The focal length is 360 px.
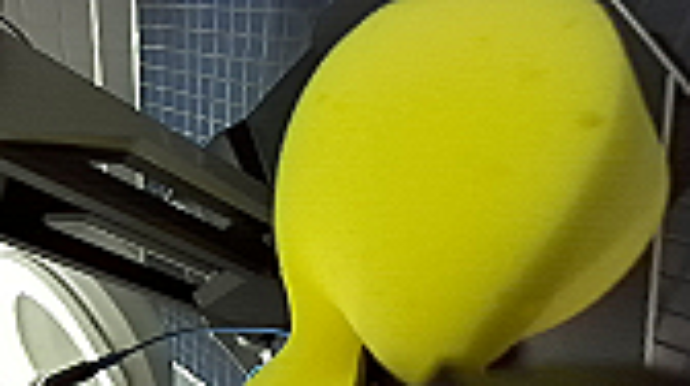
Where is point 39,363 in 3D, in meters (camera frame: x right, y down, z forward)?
(-0.640, 0.362, 0.768)

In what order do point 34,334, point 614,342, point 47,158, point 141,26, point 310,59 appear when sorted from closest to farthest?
point 47,158, point 614,342, point 310,59, point 34,334, point 141,26

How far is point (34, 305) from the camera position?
2.488ft

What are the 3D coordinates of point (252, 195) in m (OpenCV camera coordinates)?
(-0.065, -0.001, 0.281)

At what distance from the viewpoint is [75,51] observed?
3.050 ft

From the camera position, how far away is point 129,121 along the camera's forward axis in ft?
0.77

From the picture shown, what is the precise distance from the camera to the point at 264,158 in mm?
541

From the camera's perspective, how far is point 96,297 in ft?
1.91

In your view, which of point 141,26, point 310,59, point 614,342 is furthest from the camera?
point 141,26

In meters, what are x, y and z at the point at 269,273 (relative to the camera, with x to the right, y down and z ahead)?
(-0.049, 0.057, 0.265)

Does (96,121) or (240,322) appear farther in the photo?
(240,322)

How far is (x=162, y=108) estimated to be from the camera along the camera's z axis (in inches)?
40.25

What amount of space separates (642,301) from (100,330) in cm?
68.3

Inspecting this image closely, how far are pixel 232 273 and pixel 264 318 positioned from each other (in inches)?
2.91

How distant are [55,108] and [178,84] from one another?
0.84 m

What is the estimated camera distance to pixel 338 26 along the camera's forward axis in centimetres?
38.7

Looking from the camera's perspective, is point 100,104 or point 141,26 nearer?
point 100,104

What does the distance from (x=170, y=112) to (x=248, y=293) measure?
2.891 ft

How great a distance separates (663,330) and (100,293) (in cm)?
86.6

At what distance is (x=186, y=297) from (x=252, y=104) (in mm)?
618

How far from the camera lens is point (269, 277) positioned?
265 mm

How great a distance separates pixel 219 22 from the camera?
0.84m

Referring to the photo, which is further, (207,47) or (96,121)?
(207,47)
